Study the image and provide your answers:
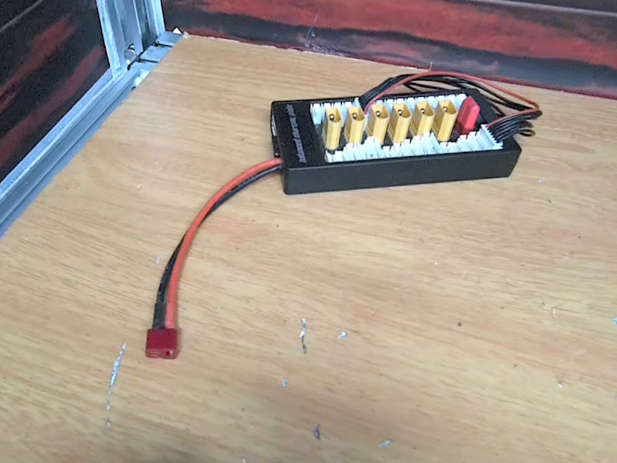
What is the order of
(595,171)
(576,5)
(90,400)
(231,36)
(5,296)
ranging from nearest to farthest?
(90,400)
(5,296)
(595,171)
(576,5)
(231,36)

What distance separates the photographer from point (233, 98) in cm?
34.6

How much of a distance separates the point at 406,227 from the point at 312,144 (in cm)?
7.1

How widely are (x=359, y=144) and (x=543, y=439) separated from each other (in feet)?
0.561

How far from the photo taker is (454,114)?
298 millimetres

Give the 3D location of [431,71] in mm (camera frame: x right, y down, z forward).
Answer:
(96, -116, 407)

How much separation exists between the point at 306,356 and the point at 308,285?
0.128ft

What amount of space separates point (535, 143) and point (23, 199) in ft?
1.110

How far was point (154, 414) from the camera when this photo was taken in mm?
174

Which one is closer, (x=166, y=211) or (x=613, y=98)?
(x=166, y=211)

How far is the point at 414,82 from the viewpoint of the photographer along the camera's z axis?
357mm

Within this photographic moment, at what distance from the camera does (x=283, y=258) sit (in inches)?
9.45

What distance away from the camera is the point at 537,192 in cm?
29.2

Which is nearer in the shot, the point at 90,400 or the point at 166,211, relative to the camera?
the point at 90,400

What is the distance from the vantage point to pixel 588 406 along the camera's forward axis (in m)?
0.196

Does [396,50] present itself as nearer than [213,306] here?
No

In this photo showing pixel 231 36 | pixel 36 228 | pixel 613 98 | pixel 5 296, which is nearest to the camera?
pixel 5 296

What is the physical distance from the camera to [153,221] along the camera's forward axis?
25.3 centimetres

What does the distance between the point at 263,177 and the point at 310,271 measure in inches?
2.96

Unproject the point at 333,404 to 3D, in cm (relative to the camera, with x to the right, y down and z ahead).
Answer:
(1.0, 6.9, 18.5)

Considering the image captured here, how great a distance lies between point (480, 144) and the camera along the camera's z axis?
291 mm

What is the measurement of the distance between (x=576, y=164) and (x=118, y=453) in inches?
12.07

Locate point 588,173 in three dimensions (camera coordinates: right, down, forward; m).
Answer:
(0.168, -0.030, 0.308)
